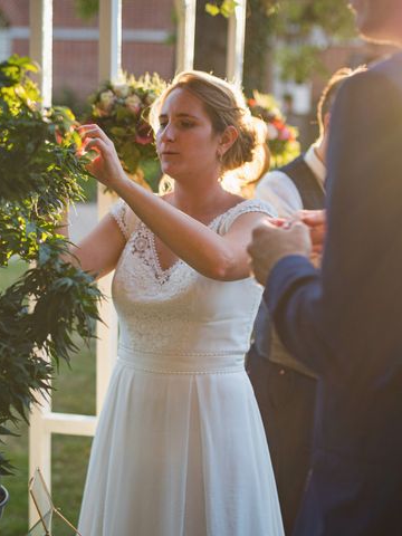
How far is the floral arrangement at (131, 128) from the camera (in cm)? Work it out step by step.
Endpoints: (155, 72), (139, 182)
True size ≈ 36.7 cm
Size in pixels = √((155 - 139)² + (182 - 72)²) = 111 px
Focal length ≈ 920 px
Distance = focal length × true size / size in pixels = 920 × 36.7 / 111 = 304.2 cm
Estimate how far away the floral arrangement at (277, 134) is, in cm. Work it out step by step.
Endpoints: (255, 90), (281, 166)
True size ≈ 38.9 cm
Size in pixels = √((281 - 255)² + (166 - 90)²) = 80 px
Distance = focal length × true size / size in pixels = 920 × 38.9 / 80 = 447.4 cm
